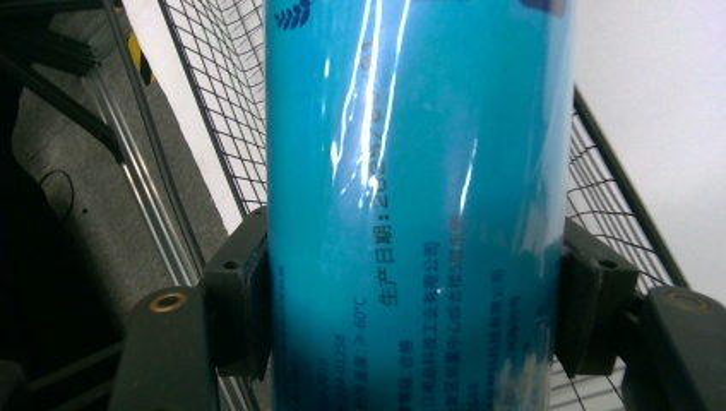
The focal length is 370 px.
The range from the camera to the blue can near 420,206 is 2 in.
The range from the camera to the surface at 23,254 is 41 in.
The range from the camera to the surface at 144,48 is 12 in.
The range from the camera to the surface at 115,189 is 45 in.
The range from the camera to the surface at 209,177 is 11 in.
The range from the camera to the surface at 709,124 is 7 in.
